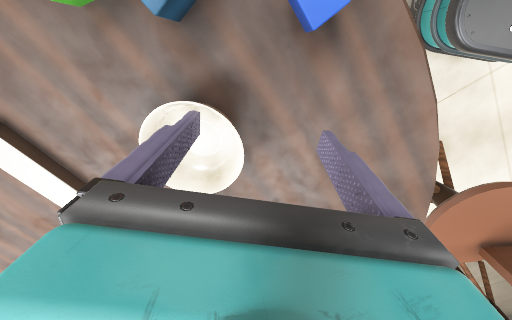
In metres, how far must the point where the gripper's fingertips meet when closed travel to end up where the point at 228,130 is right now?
0.040

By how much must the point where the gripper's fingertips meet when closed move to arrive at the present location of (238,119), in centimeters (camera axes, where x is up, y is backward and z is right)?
(1.8, -2.7, -2.4)

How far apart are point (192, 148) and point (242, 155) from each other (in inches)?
2.97

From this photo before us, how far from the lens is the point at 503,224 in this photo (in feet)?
2.367

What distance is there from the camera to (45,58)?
0.678 feet

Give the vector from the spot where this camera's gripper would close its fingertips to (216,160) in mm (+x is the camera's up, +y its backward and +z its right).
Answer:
(-29, -41, -52)

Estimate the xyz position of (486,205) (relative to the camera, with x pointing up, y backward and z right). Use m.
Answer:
(-0.151, -0.682, 0.767)

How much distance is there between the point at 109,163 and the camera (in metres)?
0.266

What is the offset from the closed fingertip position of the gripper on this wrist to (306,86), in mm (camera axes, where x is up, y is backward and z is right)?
(49, -8, 48)

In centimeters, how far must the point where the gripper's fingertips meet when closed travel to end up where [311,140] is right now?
7.2

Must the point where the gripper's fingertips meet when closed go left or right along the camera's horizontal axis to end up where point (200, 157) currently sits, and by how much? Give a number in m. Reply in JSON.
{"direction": "left", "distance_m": 0.072}

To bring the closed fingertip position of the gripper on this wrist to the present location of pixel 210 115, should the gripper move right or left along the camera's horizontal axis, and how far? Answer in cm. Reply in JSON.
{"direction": "left", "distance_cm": 5.3}

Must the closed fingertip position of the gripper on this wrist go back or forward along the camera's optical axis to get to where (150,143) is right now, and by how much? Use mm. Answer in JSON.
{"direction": "back", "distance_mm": 78}

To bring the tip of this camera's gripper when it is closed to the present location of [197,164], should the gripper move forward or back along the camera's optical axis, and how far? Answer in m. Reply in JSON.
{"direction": "forward", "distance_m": 0.043}

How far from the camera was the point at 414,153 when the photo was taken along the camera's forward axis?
249 mm

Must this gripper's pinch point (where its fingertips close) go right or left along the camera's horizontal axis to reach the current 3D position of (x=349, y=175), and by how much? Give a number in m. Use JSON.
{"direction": "right", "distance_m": 0.059}

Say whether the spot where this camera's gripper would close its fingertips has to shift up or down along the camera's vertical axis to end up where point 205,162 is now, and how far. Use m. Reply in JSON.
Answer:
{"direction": "down", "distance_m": 0.031}

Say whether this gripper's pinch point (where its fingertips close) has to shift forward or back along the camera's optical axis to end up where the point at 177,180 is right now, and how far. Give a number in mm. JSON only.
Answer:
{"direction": "forward", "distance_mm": 26}

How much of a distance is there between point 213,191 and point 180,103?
3.89 inches

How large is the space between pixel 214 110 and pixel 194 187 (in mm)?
97
